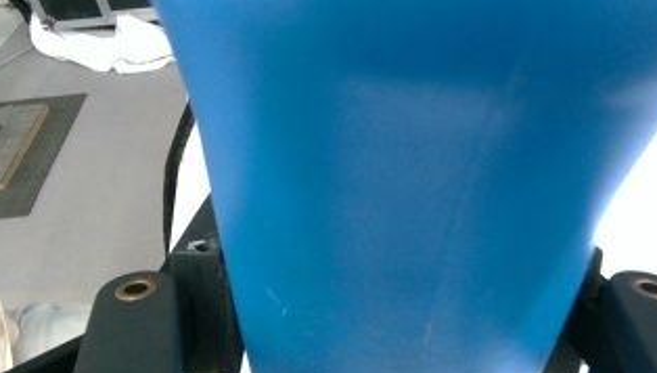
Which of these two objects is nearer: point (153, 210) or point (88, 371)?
point (88, 371)

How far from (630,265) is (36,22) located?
7.022 feet

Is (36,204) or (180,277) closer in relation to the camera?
(180,277)

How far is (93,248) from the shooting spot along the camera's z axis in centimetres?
113.5

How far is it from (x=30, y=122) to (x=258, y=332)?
5.635 feet

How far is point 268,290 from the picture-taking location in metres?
0.064

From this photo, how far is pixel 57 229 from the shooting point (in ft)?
3.865

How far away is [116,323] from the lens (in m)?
0.063

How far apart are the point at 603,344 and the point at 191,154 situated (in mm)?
372

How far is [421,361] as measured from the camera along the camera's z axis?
0.068 m

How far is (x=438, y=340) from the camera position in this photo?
0.213 feet

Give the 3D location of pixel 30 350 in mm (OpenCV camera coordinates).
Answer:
(-258, 142, 389)

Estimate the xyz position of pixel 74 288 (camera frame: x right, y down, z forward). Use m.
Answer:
(-0.596, 0.238, 1.055)

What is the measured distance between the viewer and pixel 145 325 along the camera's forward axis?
63 millimetres

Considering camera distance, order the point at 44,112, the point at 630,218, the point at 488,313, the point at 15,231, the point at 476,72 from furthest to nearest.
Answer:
the point at 44,112 → the point at 15,231 → the point at 630,218 → the point at 488,313 → the point at 476,72

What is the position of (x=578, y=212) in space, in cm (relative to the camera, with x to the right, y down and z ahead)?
(2.9, 0.3, 5.3)

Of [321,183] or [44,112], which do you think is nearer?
[321,183]

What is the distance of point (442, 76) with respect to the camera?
39 millimetres

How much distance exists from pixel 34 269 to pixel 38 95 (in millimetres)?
822

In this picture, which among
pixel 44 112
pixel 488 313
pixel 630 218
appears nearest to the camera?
pixel 488 313

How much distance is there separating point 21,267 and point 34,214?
0.580ft

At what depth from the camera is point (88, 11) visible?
5.650ft
